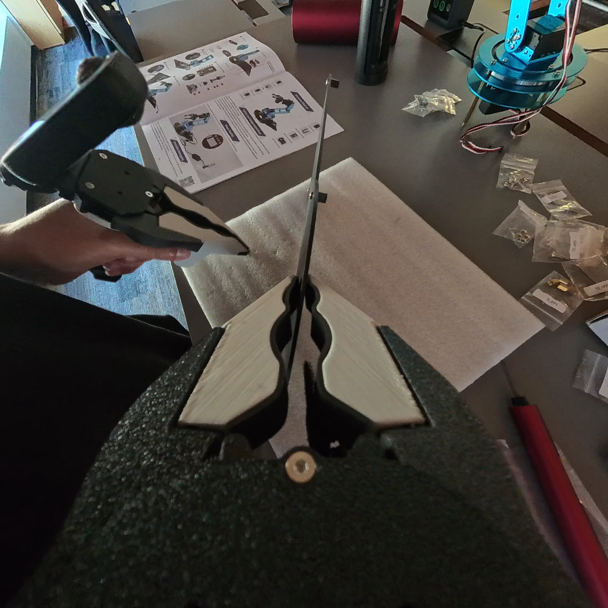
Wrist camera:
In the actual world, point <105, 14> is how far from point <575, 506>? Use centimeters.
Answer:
193.4 cm.
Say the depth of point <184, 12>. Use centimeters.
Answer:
146.4 cm.
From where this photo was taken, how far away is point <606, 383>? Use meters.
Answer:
0.225 m.
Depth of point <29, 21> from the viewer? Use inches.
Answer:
115.8 in.
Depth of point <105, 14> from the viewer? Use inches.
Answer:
42.5 in.
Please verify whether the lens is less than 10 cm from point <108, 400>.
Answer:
No.
